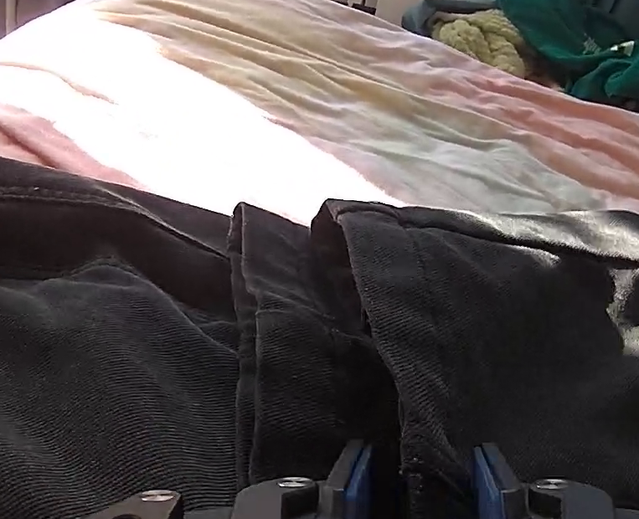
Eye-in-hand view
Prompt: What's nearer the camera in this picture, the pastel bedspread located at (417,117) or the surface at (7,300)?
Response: The surface at (7,300).

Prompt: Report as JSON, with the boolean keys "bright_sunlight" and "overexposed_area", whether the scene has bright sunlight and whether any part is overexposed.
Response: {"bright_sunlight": true, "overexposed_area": true}

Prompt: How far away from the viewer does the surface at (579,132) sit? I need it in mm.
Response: ~644 mm.

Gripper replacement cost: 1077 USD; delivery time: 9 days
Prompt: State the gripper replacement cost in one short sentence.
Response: The gripper replacement cost is 1077 USD.

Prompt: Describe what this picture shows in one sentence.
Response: A dark garment lies on a bed with a pastel-coloured cover, with the tips of a gripper at the bottom edge and more fabric items in the background.

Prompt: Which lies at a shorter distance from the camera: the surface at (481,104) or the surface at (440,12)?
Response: The surface at (481,104).

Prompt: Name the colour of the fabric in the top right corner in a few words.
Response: Dark green or teal

